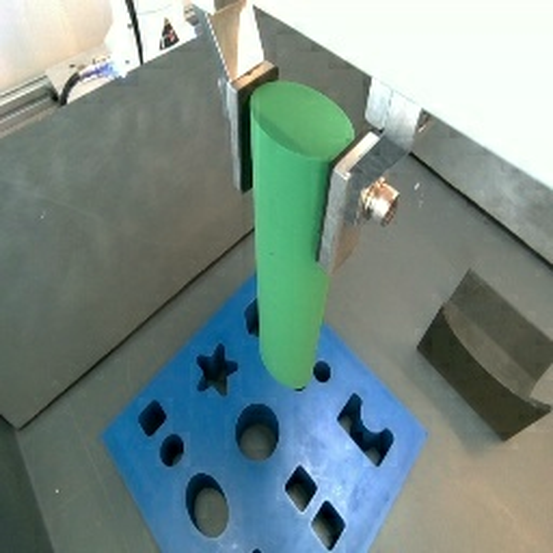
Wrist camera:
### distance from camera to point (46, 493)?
0.345 meters.

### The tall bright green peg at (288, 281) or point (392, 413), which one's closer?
The tall bright green peg at (288, 281).

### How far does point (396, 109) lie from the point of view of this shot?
0.097 meters.

